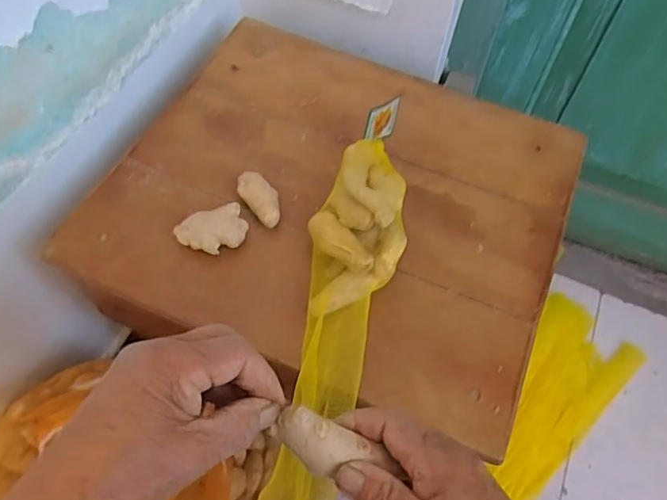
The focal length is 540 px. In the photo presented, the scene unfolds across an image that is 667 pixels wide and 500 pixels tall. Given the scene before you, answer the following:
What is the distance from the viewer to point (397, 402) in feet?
1.302

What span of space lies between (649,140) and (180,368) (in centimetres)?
75.0

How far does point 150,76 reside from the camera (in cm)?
56.8

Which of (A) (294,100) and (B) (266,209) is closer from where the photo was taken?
(B) (266,209)

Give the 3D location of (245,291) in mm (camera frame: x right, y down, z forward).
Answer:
(-72, 34, 446)

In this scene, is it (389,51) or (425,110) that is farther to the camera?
(389,51)

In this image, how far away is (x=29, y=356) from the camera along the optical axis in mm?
548

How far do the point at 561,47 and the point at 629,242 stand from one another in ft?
1.282

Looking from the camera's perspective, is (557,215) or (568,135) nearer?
(557,215)

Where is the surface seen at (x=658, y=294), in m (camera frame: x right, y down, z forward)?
(0.554, 0.076, 0.916)

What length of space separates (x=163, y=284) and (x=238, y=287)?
5.9cm

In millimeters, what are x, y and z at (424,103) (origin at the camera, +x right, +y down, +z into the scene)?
(93, -150, 555)

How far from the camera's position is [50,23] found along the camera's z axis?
42.8 centimetres

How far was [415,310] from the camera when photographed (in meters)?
0.437

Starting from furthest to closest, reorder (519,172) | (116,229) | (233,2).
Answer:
(233,2)
(519,172)
(116,229)

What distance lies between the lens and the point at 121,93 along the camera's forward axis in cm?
53.9

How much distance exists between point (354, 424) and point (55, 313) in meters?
0.393

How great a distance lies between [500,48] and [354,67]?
26.0cm

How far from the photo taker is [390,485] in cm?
26.9

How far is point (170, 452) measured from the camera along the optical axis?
0.773 ft

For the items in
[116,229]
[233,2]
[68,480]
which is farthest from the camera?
[233,2]

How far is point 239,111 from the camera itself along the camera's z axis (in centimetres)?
55.0

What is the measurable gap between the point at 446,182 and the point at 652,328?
0.583 meters
